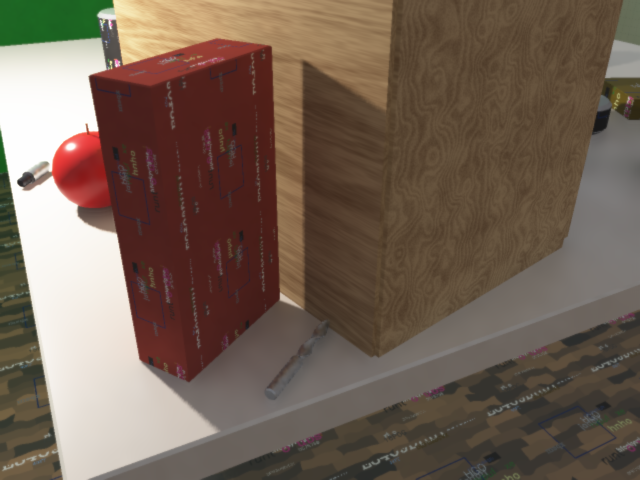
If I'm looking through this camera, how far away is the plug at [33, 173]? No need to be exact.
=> 601 millimetres
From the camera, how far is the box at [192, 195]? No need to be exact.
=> 321 millimetres
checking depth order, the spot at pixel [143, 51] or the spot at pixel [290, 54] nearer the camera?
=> the spot at pixel [290, 54]
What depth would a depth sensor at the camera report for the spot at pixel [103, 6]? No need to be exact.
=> 2870 millimetres
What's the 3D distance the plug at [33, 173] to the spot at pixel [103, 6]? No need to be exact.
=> 2595 millimetres
